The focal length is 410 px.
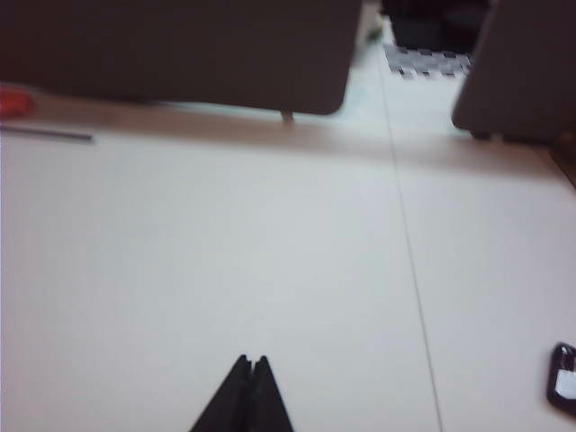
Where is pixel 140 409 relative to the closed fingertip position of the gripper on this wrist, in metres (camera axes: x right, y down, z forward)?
(-0.132, 0.143, 0.286)

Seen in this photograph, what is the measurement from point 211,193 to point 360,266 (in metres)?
0.248

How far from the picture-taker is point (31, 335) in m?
0.427

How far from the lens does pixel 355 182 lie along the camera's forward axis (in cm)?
67.2

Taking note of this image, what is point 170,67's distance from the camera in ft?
2.363

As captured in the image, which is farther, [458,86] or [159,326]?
[458,86]

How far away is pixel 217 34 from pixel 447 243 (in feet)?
1.602

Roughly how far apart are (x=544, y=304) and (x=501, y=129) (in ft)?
1.221

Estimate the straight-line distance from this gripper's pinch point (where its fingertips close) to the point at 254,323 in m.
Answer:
0.375

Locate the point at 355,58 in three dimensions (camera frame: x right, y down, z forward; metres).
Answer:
(0.161, -0.403, 1.056)

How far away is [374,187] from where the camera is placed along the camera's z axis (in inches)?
26.19

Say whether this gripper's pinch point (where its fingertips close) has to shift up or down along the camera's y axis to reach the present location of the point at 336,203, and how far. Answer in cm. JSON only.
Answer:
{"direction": "up", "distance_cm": 5.4}

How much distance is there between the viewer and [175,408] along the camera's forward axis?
1.263 feet

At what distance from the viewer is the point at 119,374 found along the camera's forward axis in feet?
1.327

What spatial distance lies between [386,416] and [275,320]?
0.149 meters

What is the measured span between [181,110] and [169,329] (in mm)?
486

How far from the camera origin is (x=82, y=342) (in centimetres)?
42.7

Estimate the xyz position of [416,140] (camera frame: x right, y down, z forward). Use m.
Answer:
(0.234, -0.141, 0.781)

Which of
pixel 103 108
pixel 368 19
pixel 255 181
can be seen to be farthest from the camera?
pixel 368 19

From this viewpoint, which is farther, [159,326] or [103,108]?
[103,108]

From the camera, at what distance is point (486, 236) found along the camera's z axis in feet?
1.967

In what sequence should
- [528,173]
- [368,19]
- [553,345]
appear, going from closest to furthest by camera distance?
[553,345]
[528,173]
[368,19]

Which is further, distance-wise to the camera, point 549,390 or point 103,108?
point 103,108

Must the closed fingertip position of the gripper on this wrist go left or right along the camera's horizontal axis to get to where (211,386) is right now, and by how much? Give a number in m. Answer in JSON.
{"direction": "left", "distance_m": 0.071}

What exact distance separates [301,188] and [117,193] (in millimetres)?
274

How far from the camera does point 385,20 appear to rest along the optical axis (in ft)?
4.175

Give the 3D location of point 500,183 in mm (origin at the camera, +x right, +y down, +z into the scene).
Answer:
(354, -54, 702)
